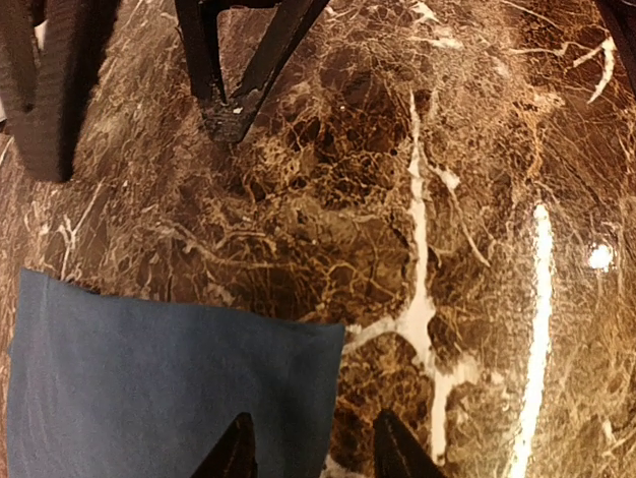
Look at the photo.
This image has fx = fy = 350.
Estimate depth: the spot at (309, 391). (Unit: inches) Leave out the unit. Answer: 5.0
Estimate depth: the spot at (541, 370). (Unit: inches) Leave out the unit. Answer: 4.1
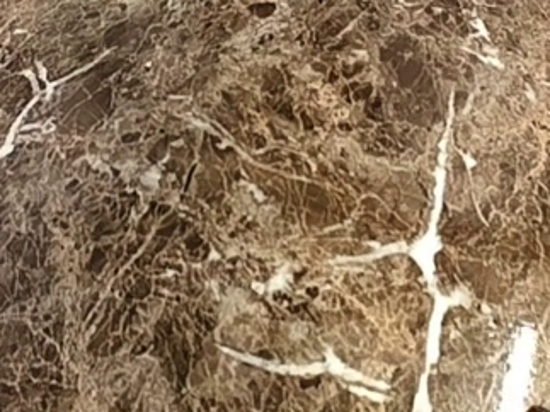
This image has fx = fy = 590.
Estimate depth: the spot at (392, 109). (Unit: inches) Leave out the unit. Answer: 11.8
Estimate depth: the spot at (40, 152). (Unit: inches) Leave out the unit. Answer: 11.2
